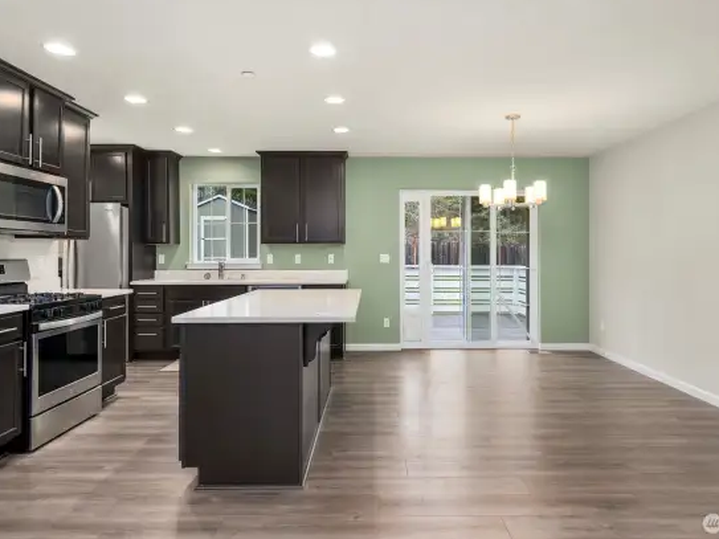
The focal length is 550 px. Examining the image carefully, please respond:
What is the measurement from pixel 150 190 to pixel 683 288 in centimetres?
581

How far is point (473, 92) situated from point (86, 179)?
3.16m

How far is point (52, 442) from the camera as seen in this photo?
3.54 meters

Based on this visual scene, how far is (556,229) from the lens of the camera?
6.83 meters

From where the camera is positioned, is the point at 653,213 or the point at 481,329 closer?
the point at 653,213

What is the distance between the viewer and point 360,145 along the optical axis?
20.2 feet

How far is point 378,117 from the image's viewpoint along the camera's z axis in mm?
4896

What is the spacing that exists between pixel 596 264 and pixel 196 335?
5379 mm

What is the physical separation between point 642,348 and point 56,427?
5.20 metres

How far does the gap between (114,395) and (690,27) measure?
4812 mm

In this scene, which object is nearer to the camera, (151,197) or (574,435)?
(574,435)

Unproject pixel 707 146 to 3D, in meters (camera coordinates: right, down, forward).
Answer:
(2.88, -1.02, 4.42)

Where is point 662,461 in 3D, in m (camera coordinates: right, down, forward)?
(1.72, 1.09, 3.05)

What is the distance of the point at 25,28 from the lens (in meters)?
3.06

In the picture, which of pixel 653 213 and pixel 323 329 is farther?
pixel 653 213

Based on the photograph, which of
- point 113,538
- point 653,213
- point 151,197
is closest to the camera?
point 113,538

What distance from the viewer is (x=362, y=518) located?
7.97ft

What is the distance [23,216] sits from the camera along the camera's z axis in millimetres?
3646

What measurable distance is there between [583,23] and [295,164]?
415 cm

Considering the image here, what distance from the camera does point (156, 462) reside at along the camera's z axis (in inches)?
124

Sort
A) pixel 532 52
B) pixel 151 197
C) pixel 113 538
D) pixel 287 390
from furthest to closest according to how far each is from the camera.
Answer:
1. pixel 151 197
2. pixel 532 52
3. pixel 287 390
4. pixel 113 538

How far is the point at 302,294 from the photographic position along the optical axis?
4.36 meters

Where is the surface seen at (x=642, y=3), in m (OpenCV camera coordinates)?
(1.40, -1.31, 2.64)
